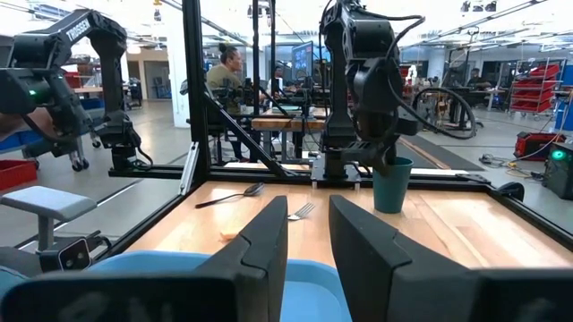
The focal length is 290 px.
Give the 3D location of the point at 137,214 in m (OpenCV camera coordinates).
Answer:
(-1.159, 0.429, 2.263)

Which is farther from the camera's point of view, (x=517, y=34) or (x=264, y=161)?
(x=517, y=34)

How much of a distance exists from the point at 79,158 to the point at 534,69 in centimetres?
628.4

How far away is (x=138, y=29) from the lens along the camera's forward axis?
181.36 inches

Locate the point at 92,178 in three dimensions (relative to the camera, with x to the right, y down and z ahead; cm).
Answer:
(-204.6, 20.2, 305.8)

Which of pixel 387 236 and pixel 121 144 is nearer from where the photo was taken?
pixel 387 236

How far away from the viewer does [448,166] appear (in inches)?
120.09

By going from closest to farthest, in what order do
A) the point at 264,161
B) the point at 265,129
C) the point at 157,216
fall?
the point at 157,216 < the point at 264,161 < the point at 265,129

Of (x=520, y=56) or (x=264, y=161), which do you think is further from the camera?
(x=520, y=56)

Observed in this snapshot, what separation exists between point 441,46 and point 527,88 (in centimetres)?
141.4

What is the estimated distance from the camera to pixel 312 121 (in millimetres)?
1838

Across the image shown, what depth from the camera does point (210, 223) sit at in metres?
0.561

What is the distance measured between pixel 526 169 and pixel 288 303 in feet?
12.275

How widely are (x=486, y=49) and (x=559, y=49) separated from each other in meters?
1.084

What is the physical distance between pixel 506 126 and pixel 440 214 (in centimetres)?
603.2

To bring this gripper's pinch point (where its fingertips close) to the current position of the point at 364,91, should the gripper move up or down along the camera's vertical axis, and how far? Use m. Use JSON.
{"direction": "up", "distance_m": 0.123}

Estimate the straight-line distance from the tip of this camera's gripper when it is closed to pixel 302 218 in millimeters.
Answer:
478

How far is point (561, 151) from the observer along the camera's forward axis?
252.2cm

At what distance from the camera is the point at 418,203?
0.640 m

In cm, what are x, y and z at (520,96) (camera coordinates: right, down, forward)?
(366.3, -98.6, 448.0)

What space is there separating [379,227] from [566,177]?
10.820 ft

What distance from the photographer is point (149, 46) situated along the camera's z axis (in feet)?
15.666

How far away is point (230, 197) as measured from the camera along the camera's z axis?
68.5cm

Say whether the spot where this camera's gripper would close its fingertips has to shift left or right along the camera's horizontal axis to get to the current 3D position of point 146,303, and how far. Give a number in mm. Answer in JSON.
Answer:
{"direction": "left", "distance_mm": 26}

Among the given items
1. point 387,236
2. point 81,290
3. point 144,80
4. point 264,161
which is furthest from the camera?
point 144,80

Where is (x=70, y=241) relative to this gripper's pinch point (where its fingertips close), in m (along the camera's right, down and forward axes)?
(-0.297, 0.090, 0.274)

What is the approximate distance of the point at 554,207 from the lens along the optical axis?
2254mm
